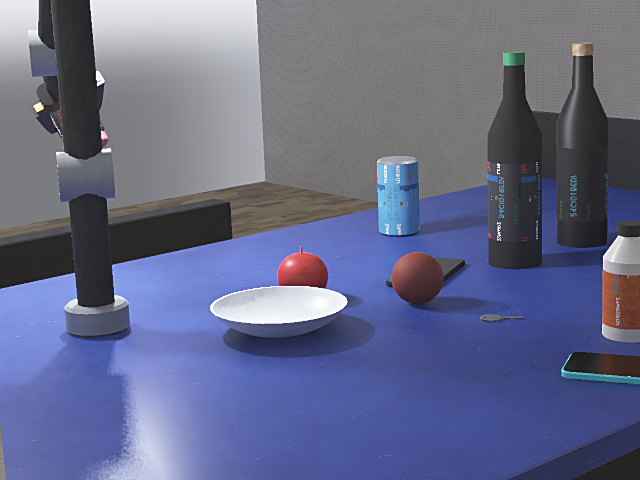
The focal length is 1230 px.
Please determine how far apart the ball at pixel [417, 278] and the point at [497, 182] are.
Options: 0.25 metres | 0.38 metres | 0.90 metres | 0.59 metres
0.25 metres
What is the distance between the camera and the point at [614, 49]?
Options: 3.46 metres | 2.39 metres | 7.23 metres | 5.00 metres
5.00 metres
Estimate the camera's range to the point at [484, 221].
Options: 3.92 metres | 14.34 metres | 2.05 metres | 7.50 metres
2.05 metres
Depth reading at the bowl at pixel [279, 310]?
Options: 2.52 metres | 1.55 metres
1.55 metres
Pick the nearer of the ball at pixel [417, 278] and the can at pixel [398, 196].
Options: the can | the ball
the ball
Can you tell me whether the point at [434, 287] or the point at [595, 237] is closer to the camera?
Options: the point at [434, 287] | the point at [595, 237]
the point at [434, 287]
